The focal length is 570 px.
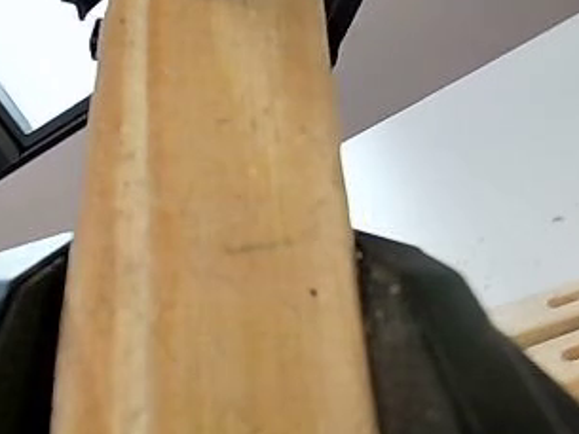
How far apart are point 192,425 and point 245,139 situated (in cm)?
4.0

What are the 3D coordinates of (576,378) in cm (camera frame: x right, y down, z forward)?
(14.3, 8.1, 30.9)

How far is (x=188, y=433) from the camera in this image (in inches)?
2.57

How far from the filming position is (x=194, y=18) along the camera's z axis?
3.57 inches

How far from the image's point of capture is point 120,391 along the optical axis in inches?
2.58

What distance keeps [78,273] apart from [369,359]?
0.04 meters

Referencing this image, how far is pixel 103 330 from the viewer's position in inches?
2.69

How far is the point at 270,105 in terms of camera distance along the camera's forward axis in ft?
0.28

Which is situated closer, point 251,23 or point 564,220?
point 251,23

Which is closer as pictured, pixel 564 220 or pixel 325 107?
pixel 325 107

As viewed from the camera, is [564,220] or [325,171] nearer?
[325,171]

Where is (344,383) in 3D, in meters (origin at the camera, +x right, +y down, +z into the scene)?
(0.006, 0.020, 0.071)

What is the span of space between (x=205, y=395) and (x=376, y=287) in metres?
0.03

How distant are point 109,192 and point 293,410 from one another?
3.7cm

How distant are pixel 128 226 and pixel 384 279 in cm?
3.4

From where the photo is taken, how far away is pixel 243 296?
0.239 ft

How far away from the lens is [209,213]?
77mm

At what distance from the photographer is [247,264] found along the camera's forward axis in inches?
2.95

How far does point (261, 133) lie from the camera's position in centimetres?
8.5

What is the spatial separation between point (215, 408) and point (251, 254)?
2.0 centimetres

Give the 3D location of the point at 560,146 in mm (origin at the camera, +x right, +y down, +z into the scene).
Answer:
(247, -65, 562)
